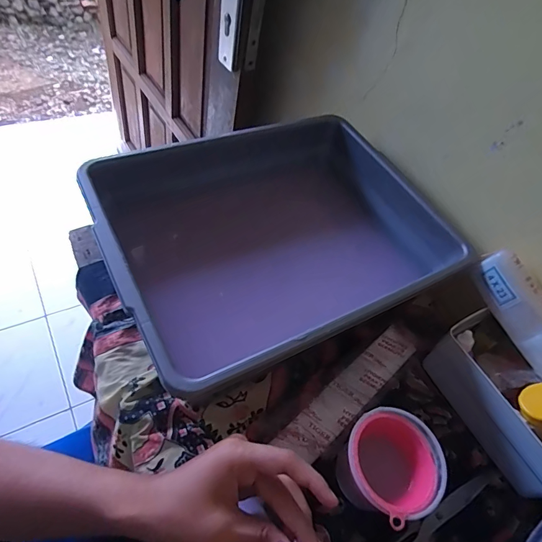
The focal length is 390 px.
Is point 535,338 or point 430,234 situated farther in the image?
point 430,234

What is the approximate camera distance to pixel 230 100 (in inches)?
27.98

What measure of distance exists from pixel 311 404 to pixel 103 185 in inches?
13.80

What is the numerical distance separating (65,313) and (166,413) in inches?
35.38

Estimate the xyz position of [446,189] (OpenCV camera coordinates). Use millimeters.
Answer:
(229, -106, 519)

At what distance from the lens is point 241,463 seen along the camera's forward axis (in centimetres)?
27.6

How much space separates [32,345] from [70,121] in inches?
60.04

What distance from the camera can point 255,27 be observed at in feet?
2.030

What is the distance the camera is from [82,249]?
52.1 centimetres

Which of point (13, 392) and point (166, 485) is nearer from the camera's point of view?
point (166, 485)

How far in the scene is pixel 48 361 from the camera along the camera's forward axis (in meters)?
1.089

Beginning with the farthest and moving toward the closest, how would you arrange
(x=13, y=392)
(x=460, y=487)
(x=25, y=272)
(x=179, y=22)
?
(x=25, y=272) > (x=13, y=392) > (x=179, y=22) > (x=460, y=487)

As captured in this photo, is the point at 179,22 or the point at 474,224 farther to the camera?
the point at 179,22

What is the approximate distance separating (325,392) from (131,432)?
21.3 centimetres

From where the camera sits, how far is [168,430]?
408 millimetres

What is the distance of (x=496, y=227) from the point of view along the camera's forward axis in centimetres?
47.0

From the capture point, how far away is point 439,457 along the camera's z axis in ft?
1.152

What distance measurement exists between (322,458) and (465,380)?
0.198 meters

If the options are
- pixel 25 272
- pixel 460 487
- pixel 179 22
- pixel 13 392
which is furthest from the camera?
pixel 25 272

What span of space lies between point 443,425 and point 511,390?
0.086 m

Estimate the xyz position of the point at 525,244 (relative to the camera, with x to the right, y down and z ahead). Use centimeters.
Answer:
(28.2, -2.9, 43.9)

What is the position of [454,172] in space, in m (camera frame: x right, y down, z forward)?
(0.231, -0.124, 0.501)

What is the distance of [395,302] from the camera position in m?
0.406
